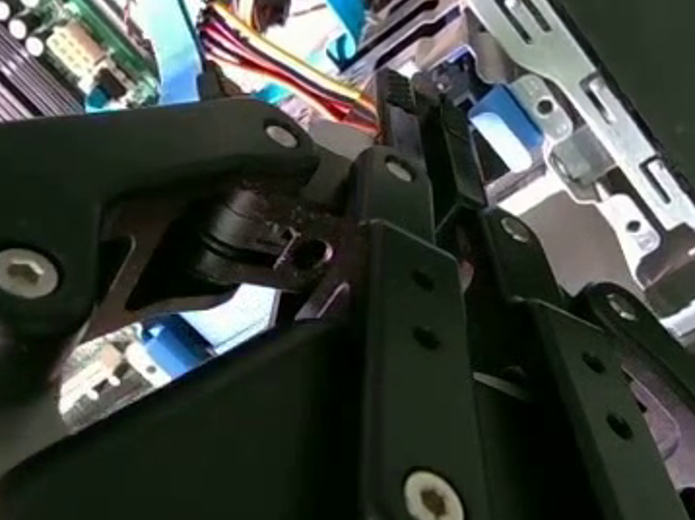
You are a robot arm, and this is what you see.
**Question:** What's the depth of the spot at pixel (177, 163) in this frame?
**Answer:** 9.5 centimeters

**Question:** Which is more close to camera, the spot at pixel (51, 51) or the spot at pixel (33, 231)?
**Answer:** The spot at pixel (33, 231)

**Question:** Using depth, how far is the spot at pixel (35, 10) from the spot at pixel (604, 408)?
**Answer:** 28.9 centimeters

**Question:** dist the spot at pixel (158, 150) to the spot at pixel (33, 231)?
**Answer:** 2.4 centimeters

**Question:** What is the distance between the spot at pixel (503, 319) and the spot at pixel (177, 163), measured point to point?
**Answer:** 5.0 centimeters

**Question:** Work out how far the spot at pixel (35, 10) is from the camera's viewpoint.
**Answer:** 30.2 centimeters

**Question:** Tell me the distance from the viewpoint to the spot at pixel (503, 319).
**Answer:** 11.0 centimeters

